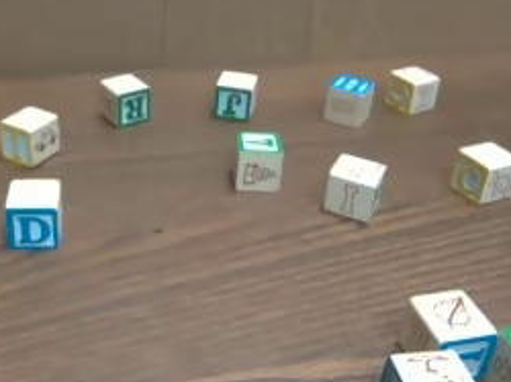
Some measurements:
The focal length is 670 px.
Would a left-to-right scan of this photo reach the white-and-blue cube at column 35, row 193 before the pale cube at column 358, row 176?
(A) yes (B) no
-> (A) yes
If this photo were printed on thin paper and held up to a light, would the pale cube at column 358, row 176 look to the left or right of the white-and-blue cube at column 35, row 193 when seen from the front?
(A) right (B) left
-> (A) right
